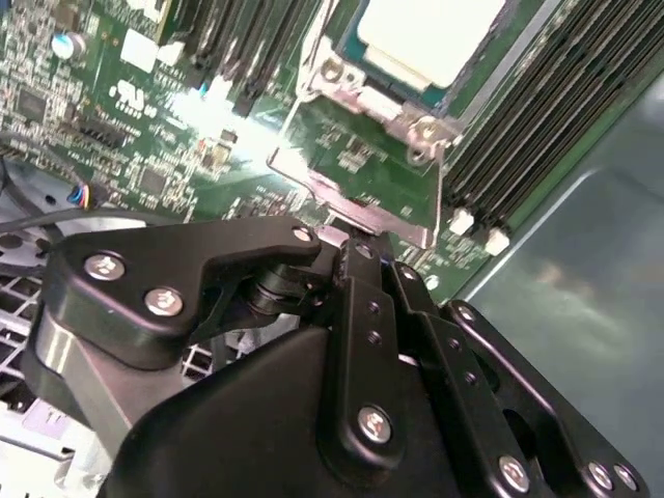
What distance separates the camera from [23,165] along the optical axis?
0.209 meters

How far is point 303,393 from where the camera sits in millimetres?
71

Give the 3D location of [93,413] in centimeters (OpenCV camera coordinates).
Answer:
(-3.8, 2.7, 6.6)

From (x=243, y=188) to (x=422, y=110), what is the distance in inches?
3.50

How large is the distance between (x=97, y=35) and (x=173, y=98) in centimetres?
3.6

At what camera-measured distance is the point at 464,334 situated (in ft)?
0.373

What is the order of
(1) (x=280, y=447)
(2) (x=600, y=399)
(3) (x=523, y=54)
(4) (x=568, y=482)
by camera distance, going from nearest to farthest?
(1) (x=280, y=447) → (4) (x=568, y=482) → (3) (x=523, y=54) → (2) (x=600, y=399)

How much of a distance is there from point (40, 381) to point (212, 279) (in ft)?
0.119

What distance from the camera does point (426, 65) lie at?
0.519 ft

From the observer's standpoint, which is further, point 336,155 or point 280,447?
point 336,155

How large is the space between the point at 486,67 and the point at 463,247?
0.085 meters

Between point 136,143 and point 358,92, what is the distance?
10.3cm

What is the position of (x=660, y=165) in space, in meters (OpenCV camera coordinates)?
(0.120, -0.029, 0.147)

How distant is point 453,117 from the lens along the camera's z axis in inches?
6.85

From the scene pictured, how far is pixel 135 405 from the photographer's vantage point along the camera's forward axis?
0.063 meters

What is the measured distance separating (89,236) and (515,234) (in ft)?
0.605

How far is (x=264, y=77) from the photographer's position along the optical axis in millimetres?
168

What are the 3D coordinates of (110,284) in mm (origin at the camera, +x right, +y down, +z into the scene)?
(-36, 6, 68)

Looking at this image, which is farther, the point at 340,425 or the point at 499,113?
the point at 499,113

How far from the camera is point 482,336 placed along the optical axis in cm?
11.3

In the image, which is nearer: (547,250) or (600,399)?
(547,250)

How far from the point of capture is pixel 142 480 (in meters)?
0.049

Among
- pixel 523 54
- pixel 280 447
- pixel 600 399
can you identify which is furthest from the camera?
pixel 600 399
